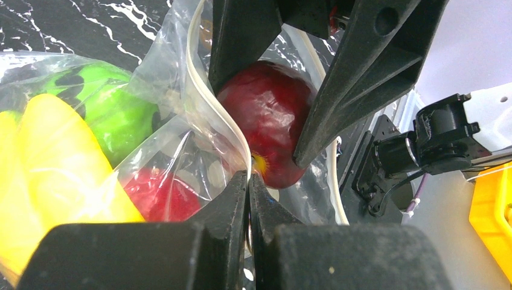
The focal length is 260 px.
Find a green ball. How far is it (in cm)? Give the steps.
Position in the image: (121, 117)
Endpoints: (69, 70), (142, 141)
Apparent size = √((142 - 69)² + (141 - 70)²) = 102 px
Physical size ≈ 6.4 cm
Distance = focal length × physical size / apparent size = 260 × 6.4 / 102 = 16.3 cm
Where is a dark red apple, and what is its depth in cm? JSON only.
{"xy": [265, 96], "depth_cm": 13.8}
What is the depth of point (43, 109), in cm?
13.3
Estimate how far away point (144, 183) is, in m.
0.16
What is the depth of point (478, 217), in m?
0.55
